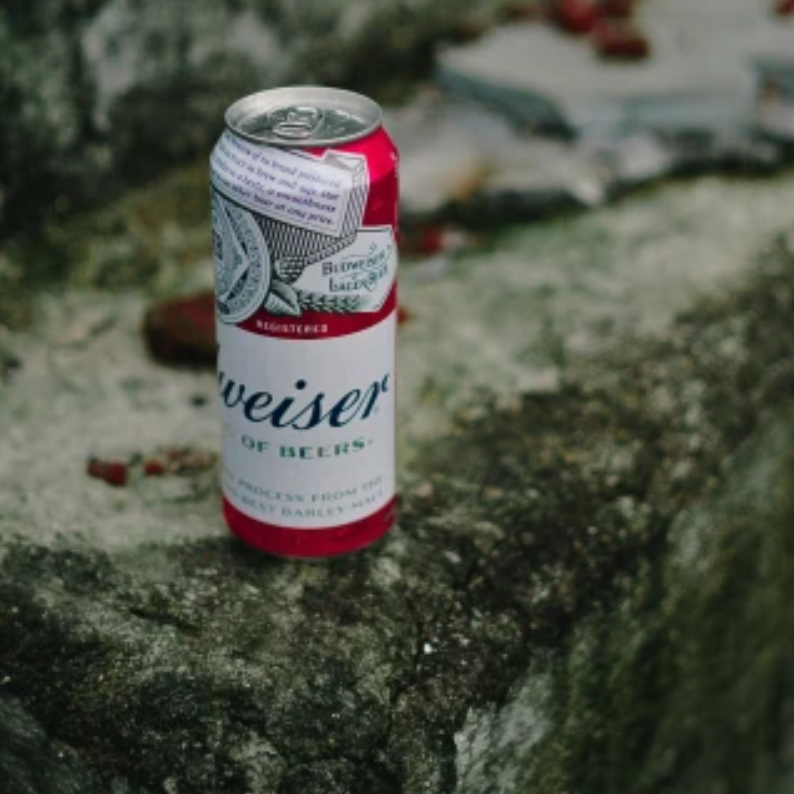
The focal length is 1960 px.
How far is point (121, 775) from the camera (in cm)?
65.0
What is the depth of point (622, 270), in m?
0.921
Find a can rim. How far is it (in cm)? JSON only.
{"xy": [305, 101], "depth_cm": 70.4}
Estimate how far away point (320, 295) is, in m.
0.667
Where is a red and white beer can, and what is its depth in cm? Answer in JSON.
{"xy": [308, 318], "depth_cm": 67.0}
